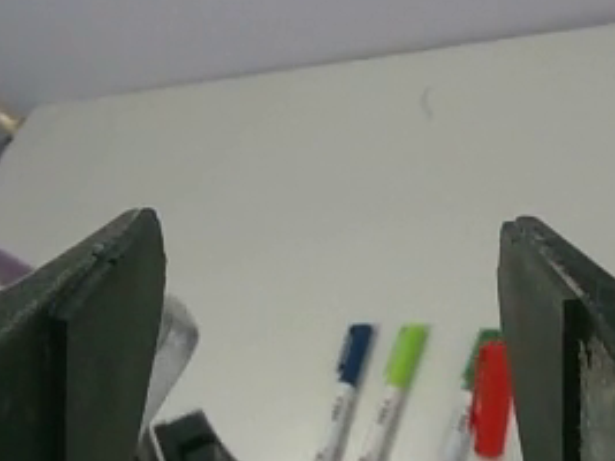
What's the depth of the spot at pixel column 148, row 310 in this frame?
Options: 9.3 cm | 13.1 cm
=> 13.1 cm
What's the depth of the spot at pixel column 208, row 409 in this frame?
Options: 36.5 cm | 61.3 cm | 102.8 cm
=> 61.3 cm
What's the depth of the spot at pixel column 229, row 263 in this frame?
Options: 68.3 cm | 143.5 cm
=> 68.3 cm
